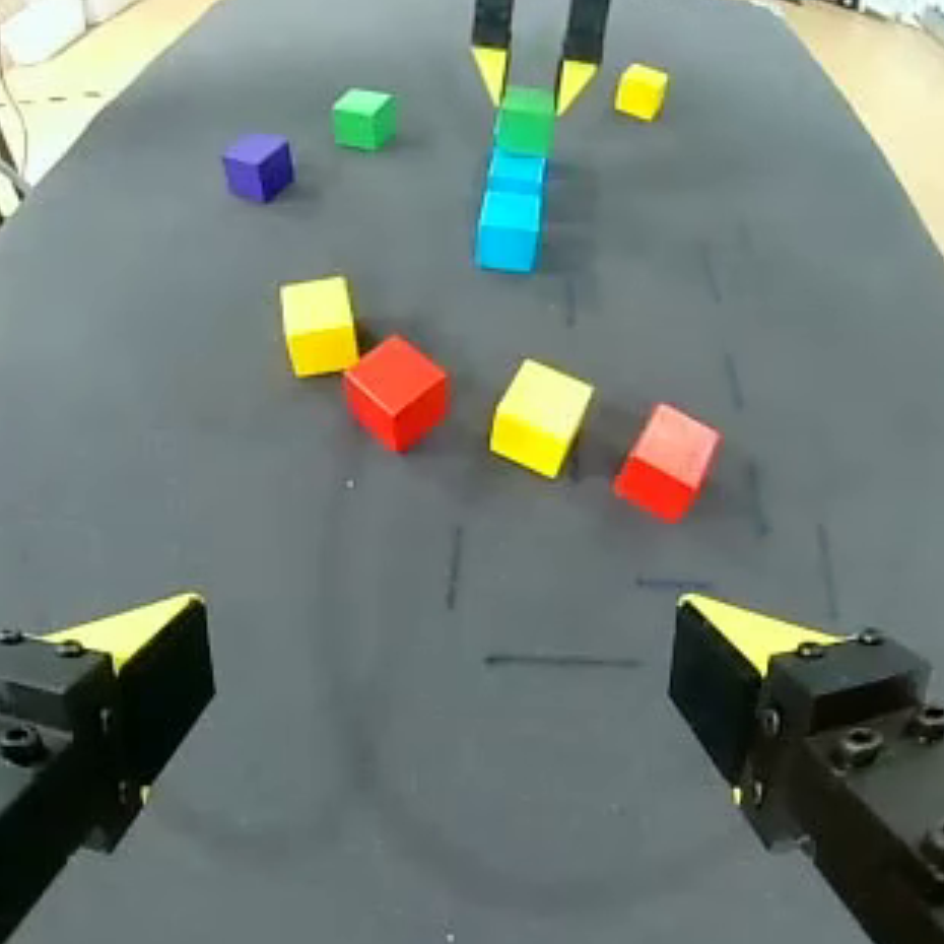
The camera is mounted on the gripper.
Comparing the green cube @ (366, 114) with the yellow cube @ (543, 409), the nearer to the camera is the yellow cube.
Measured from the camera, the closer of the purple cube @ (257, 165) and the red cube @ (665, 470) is the red cube.
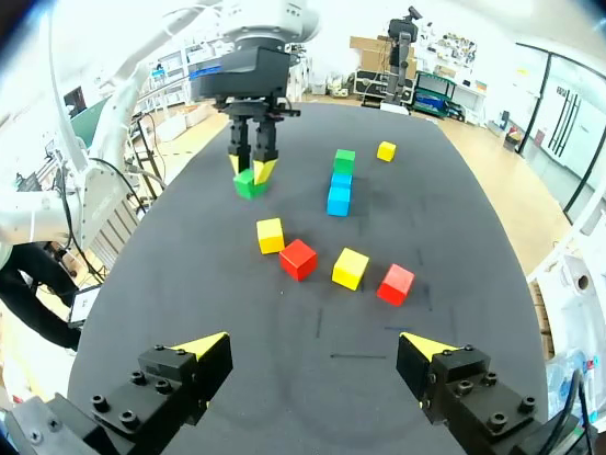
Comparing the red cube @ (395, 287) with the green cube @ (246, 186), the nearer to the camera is the red cube.
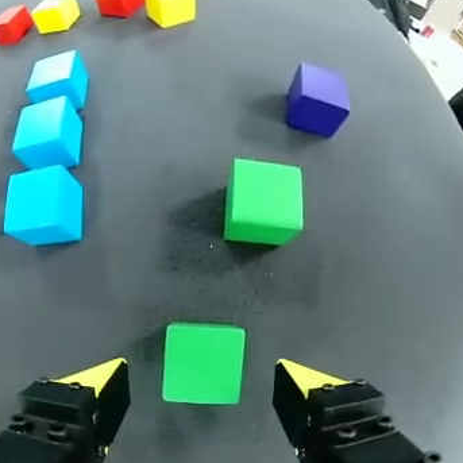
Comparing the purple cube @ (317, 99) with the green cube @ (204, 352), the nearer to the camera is the green cube.
